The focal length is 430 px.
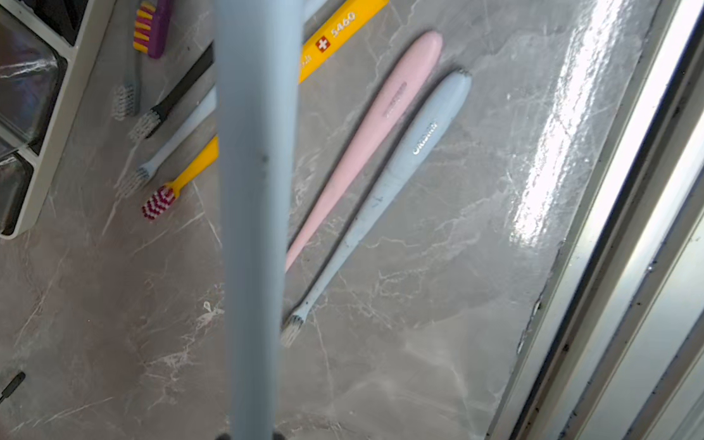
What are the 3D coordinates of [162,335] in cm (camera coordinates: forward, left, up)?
(31.0, 14.9, -8.5)

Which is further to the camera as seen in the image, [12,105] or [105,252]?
[105,252]

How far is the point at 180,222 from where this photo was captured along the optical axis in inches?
10.45

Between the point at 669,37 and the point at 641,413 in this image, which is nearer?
the point at 669,37

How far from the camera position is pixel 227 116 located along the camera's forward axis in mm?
57

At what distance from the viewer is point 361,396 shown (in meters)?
0.31

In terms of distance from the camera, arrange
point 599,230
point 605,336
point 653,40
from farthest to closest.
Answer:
1. point 605,336
2. point 599,230
3. point 653,40

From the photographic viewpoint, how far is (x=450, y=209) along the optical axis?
24.5cm

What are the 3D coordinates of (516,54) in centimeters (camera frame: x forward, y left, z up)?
(21.2, -7.0, 6.9)

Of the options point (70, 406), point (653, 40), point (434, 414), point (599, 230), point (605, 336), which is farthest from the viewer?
point (70, 406)

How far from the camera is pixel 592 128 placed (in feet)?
0.73

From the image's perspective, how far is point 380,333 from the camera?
0.28m

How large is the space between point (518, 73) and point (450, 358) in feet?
0.53

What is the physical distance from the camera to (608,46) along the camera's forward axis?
20.9cm

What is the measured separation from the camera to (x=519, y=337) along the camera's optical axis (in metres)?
0.27

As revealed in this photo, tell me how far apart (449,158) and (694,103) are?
3.82 inches

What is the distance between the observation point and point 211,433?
35.0cm

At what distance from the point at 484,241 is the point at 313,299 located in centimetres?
10.3

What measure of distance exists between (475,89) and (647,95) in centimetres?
6.9

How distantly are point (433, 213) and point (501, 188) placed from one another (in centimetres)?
3.4

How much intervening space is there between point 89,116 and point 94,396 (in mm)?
255

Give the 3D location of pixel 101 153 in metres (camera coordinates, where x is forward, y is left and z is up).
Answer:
(0.250, 0.164, 0.041)

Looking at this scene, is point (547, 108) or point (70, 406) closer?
point (547, 108)
